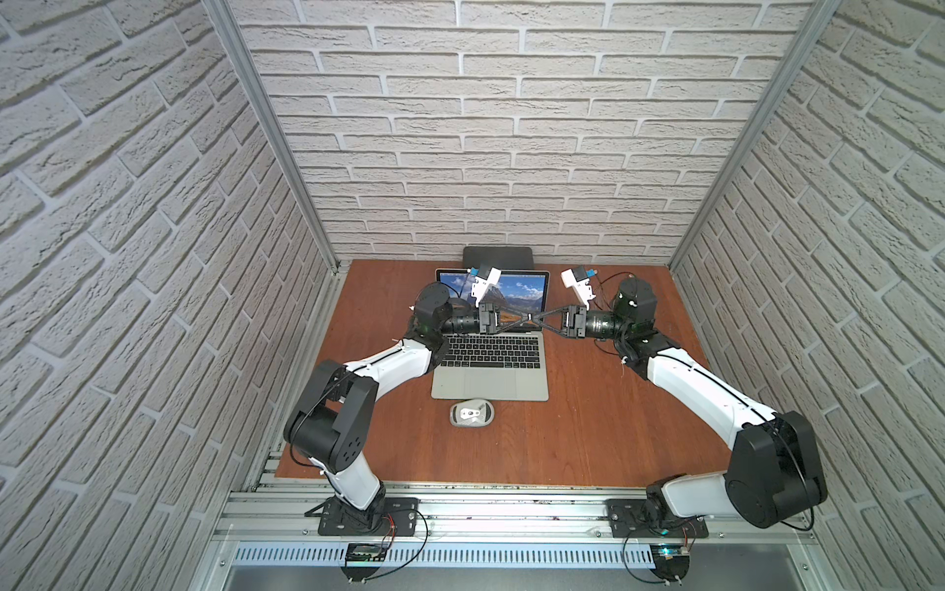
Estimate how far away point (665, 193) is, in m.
1.059
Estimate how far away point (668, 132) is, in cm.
91.5
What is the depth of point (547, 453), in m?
0.843
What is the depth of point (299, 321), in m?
1.064
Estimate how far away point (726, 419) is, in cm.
47.3
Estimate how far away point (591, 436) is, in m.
0.872
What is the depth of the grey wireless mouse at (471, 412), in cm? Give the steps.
True size ≈ 11.3 cm
Edge pixels: (448, 412), (494, 412)
Size in pixels = 494 - 448 = 46 px
Focal length ≈ 360 px
Depth = focal length × true size / size in pixels = 360 × 11.3 / 46 = 88.4 cm
